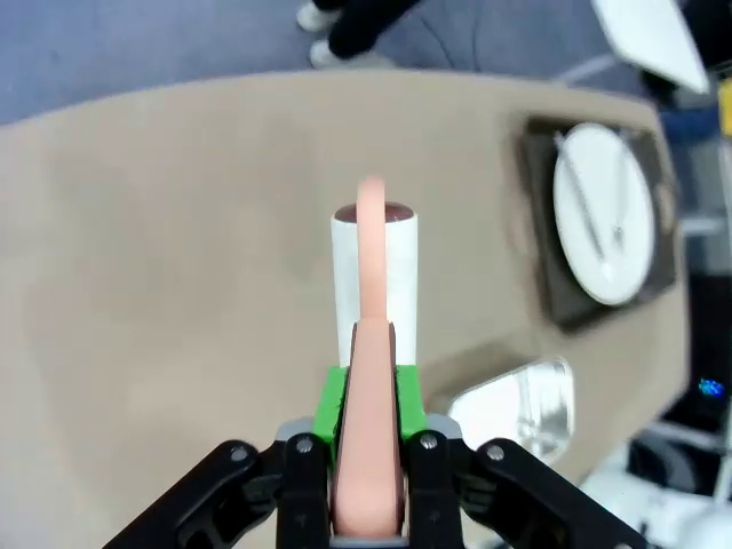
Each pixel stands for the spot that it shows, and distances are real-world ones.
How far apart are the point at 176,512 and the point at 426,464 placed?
0.217 feet

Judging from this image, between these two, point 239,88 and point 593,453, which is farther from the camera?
point 593,453

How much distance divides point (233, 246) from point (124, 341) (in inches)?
5.29

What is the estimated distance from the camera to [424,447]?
4.38 inches

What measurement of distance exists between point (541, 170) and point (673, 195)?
428 mm

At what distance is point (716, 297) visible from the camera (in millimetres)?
1305

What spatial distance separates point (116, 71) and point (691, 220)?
2190 millimetres

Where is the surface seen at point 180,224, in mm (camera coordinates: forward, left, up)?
(349, 167, 51)

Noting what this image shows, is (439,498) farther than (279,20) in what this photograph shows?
No

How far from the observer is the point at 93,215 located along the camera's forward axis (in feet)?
1.040

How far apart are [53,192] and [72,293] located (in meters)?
0.096

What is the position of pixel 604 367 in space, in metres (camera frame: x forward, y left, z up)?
(0.569, -0.376, -0.136)

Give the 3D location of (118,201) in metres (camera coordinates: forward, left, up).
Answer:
(0.327, 0.223, 0.071)

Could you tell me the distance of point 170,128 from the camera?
345 mm

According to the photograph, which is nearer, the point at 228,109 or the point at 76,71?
the point at 228,109

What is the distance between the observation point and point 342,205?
0.409 m

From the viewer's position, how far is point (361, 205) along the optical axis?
175mm

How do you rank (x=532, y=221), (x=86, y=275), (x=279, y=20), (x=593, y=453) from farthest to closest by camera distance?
1. (x=279, y=20)
2. (x=593, y=453)
3. (x=532, y=221)
4. (x=86, y=275)

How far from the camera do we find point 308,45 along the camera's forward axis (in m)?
1.263

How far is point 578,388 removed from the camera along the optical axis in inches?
21.33

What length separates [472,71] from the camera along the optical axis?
5.000ft

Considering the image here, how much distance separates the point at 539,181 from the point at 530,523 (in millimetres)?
494

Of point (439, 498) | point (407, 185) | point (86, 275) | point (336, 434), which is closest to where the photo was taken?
point (439, 498)
